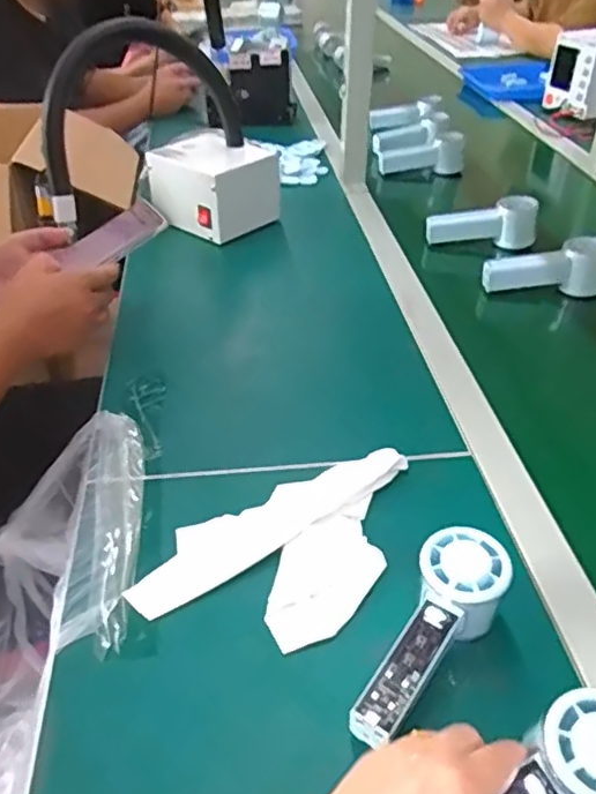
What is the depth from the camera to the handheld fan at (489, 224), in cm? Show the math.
Edges: (425, 223), (536, 223)
Real size across the view ≈ 15.8 cm
Size in pixels = 536 − 425 = 111 px
Focal length ≈ 680 px
Distance = focal length × real size / size in pixels = 680 × 15.8 / 111 = 96.8 cm
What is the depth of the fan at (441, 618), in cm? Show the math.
Edges: (478, 529), (373, 749)
Real size across the view ≈ 16.3 cm
Size in pixels = √((478 − 373)² + (749 − 529)²) = 244 px
Distance = focal length × real size / size in pixels = 680 × 16.3 / 244 = 45.4 cm
